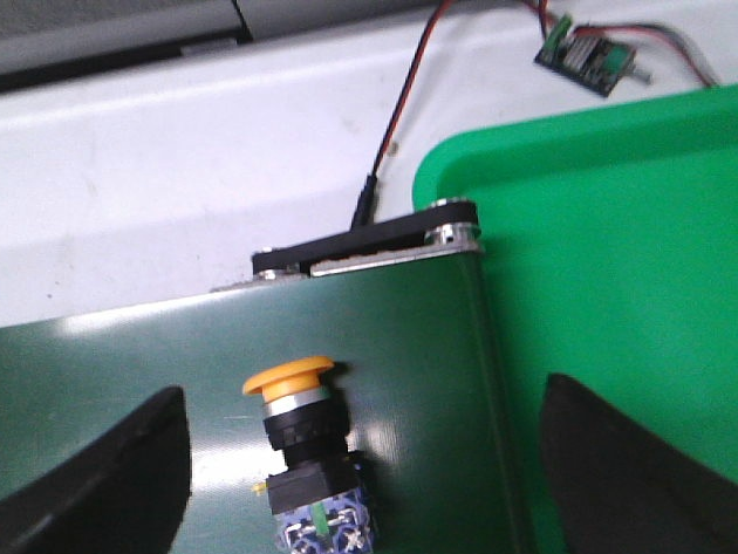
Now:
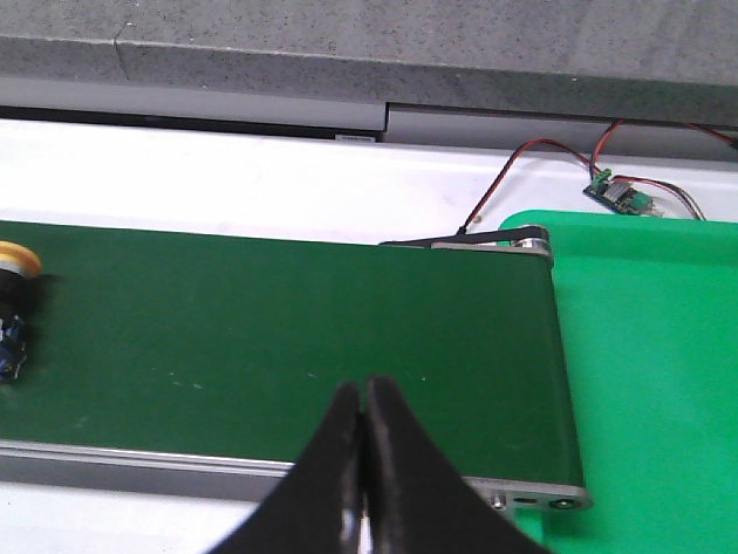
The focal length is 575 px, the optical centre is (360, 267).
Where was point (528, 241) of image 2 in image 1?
[448, 229]
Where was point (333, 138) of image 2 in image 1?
[179, 55]
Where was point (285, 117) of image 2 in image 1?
[100, 46]
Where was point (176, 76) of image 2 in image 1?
out of view
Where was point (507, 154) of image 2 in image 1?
[423, 17]
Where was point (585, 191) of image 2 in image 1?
[537, 59]
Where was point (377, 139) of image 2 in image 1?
[240, 40]
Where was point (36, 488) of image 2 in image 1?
out of view
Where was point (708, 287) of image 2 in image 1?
[716, 185]
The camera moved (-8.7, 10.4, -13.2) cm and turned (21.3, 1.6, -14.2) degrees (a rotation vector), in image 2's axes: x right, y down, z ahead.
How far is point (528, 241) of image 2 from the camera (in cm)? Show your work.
Match in image 1: (448, 229)
Lens distortion: small
Corrected for the turn = (448, 229) rotated by (-21.3, -1.6, 14.2) degrees = (415, 469)
Disparity in y = 469 − 241 = 228 px
Pixels from centre = 469 − 267 = 202 px
Depth = (focal length × move down − pixels from centre × move ahead) ÷ disparity = (575 × 10.4 − 202 × (-13.2)) ÷ 228 = (5980 − (-2666.4)) ÷ 228 = 8646.4 ÷ 228 = 37.9 cm
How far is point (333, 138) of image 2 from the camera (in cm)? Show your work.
Match in image 1: (179, 55)
Lens distortion: small
Corrected for the turn = (179, 55) rotated by (-21.3, -1.6, 14.2) degrees = (204, 238)
Disparity in x = 204 − 333 = -129 px
Pixels from centre = 204 − 360 = -156 px
Depth = (focal length × move right − pixels from centre × move ahead) ÷ disparity = (575 × (-8.7) − (-156) × (-13.2)) ÷ (-129) = (-5002.5 − 2059.2) ÷ (-129) = -7061.7 ÷ (-129) = 54.7 cm
